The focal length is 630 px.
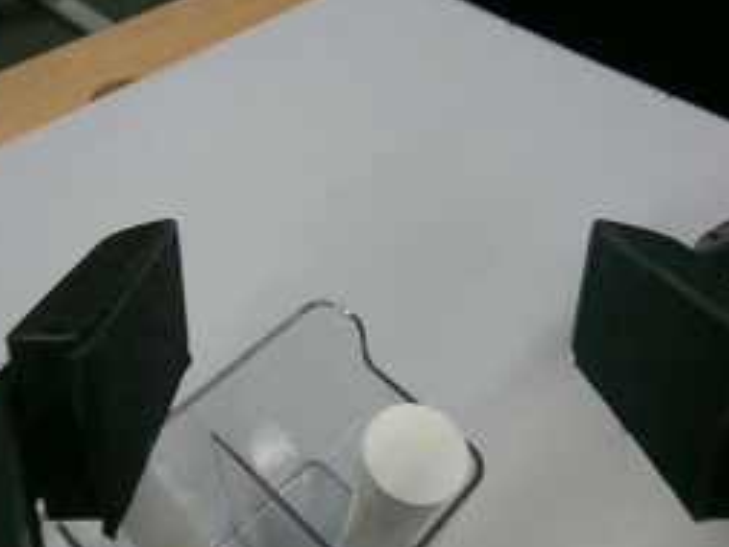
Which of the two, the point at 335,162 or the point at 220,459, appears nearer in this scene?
the point at 220,459

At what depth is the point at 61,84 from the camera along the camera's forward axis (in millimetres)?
416

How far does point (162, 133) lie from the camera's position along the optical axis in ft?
1.197

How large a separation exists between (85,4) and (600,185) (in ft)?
5.738

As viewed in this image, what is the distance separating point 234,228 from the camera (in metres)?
0.323

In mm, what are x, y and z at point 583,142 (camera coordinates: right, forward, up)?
(133, 390, 80)

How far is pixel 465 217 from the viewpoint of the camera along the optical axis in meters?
0.341

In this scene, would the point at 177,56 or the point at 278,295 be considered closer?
the point at 278,295

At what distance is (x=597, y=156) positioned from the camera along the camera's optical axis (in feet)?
1.253

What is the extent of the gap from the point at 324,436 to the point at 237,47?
0.306m

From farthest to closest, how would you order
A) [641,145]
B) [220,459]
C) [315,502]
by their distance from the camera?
[641,145]
[315,502]
[220,459]

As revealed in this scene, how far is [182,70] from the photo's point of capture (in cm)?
40.7

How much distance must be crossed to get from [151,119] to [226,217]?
0.096m

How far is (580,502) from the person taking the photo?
0.246 m

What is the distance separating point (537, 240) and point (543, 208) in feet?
0.081

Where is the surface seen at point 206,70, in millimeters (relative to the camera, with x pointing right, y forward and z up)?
(-104, 409, 133)

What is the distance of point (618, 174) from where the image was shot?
373 millimetres

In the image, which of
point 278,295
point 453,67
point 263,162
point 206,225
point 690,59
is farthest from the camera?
point 690,59

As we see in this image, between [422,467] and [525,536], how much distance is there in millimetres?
106

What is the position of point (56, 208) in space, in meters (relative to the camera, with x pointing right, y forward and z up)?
(-0.161, 0.320, 0.034)

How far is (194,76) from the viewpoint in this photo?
0.404 metres

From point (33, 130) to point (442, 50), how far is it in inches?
10.68
